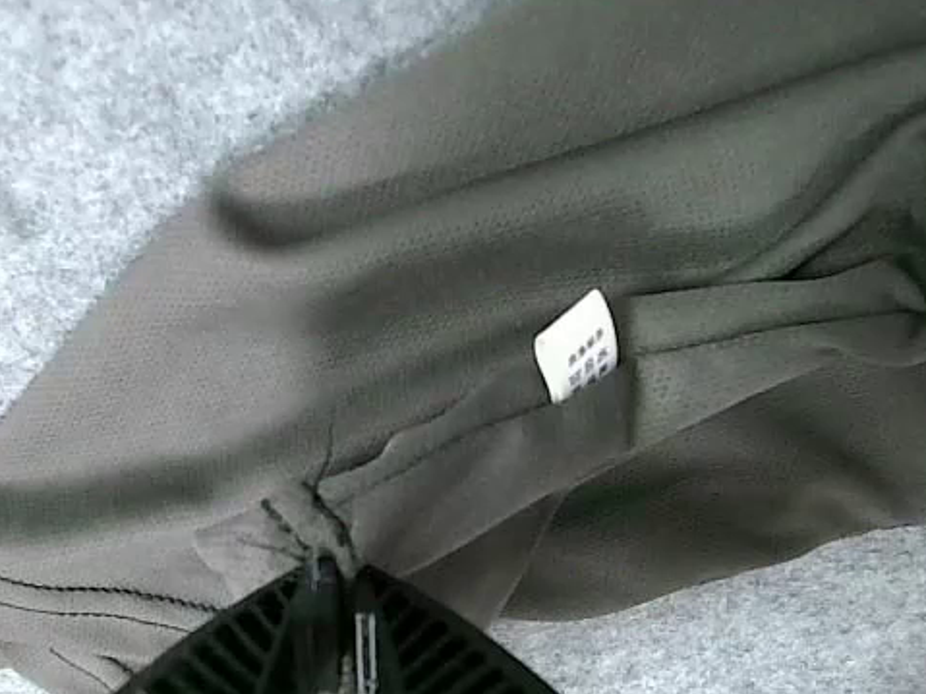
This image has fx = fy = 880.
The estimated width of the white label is 16 millimeters.
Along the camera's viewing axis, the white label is 167 millimeters out.
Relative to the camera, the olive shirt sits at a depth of 154 millimeters.
